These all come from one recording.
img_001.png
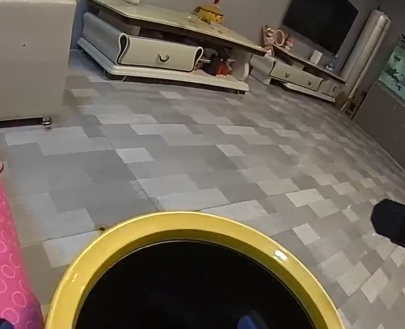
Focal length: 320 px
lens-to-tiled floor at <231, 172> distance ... 158 centimetres
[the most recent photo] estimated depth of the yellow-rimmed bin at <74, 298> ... 19 centimetres
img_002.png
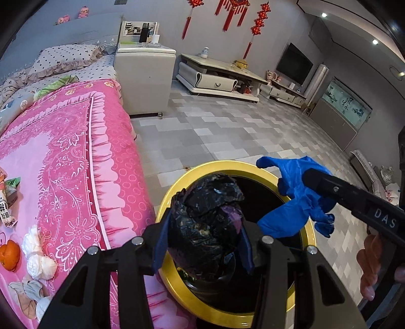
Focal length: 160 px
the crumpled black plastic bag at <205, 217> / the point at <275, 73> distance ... 390 centimetres
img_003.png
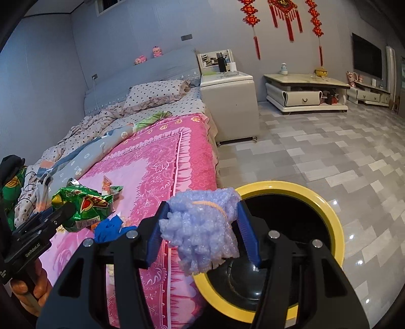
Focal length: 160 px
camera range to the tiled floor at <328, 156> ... 102 centimetres
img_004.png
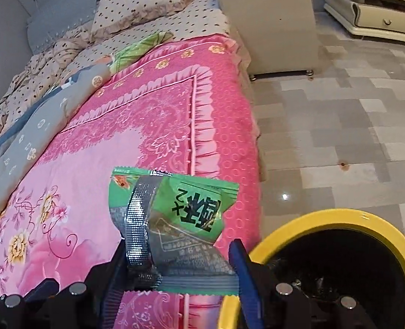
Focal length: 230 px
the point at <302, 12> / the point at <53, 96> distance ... 127 centimetres
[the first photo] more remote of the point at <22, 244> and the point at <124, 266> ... the point at <22, 244>
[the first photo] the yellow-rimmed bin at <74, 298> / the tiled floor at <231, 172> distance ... 140 centimetres
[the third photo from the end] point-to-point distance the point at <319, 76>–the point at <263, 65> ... 237 centimetres
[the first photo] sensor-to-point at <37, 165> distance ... 107 centimetres
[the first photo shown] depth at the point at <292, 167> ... 198 centimetres
